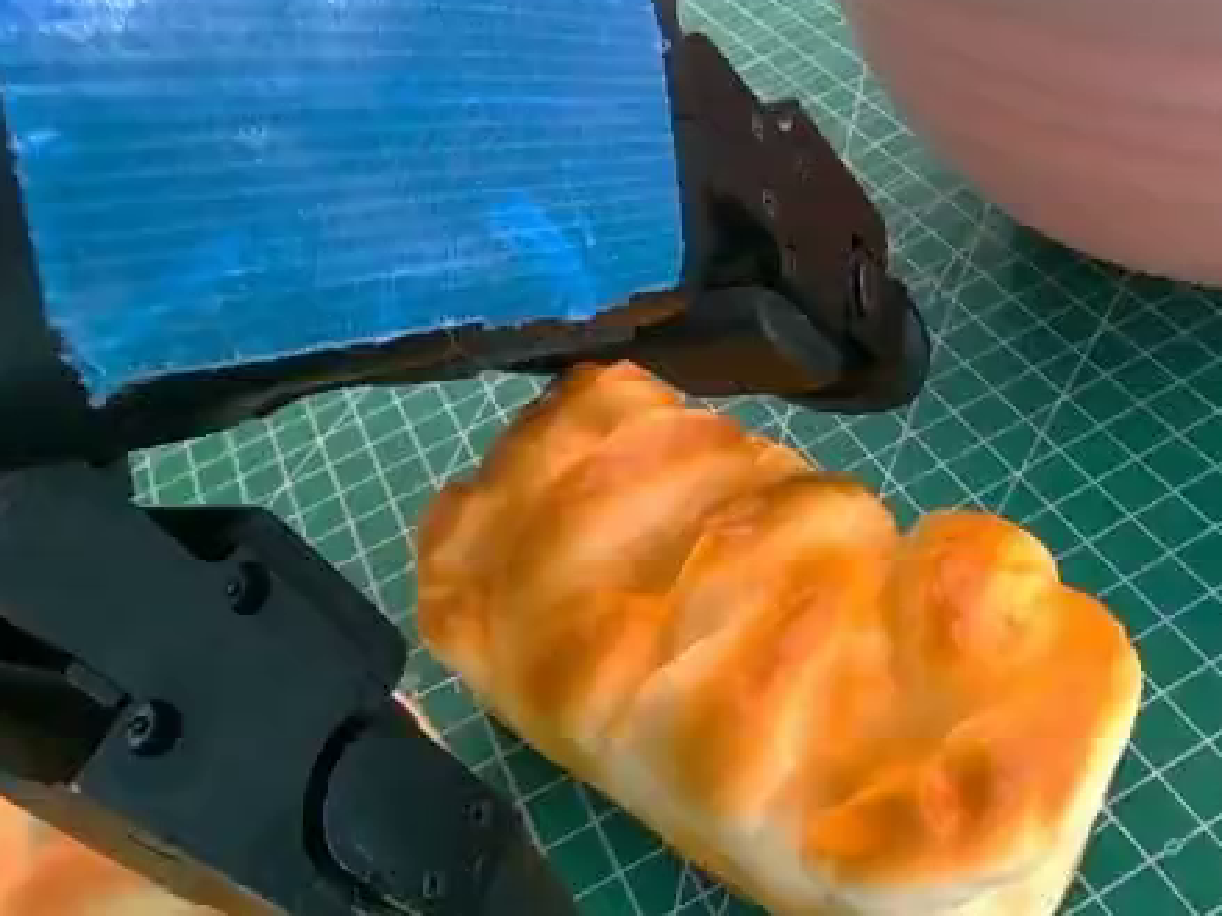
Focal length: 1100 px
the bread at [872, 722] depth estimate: 14 cm.
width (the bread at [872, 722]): 6 cm.
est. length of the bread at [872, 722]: 10 cm.
